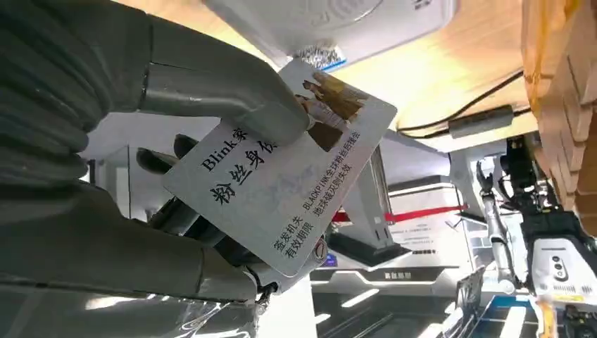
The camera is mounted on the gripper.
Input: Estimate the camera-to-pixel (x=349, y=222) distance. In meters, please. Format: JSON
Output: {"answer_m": 1.45}
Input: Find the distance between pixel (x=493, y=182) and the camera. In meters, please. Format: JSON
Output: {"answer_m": 2.01}
